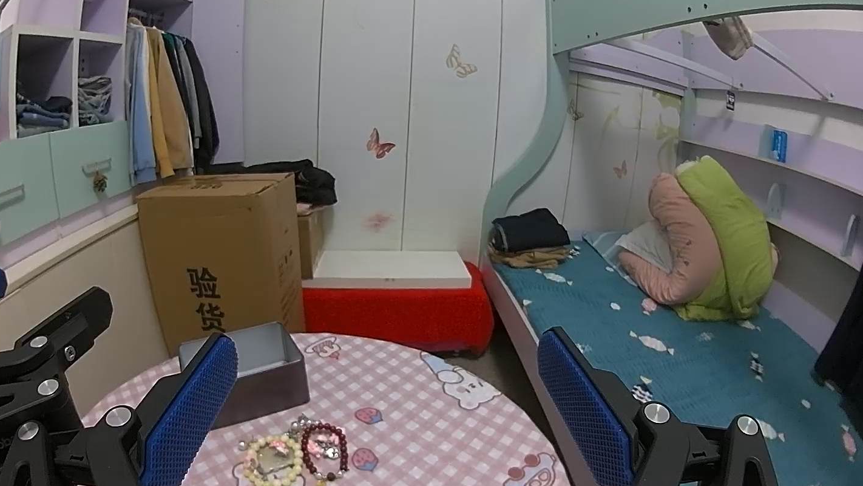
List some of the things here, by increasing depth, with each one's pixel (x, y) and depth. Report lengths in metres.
1. gray open box: [272, 377], 0.385 m
2. brown cardboard box: [221, 252], 1.008 m
3. pink pillow: [694, 247], 1.014 m
4. hanging yellow jacket: [164, 168], 1.098 m
5. hanging yellow jacket: [169, 116], 1.125 m
6. brown cardboard box: [310, 226], 1.439 m
7. black folded clothing: [315, 186], 1.454 m
8. red cloth: [427, 319], 1.490 m
9. black folded clothing: [537, 228], 1.499 m
10. white flat box: [390, 270], 1.569 m

